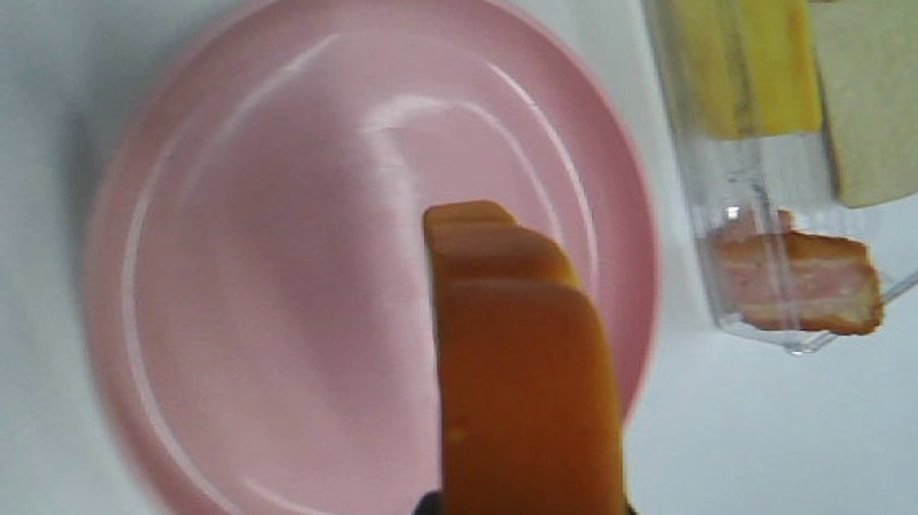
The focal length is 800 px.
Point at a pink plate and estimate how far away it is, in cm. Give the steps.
Location: (258, 316)
Edge pixels: (117, 424), (602, 96)
Size in pixels = √((602 − 117)² + (424 − 96)²) = 585 px
Real size ≈ 20.0 cm
Distance from the camera = focal length × real size / size in pixels = 800 × 20.0 / 585 = 27.4 cm
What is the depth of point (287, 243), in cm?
27.2
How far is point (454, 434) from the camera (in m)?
0.08
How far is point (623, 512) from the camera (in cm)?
8.4
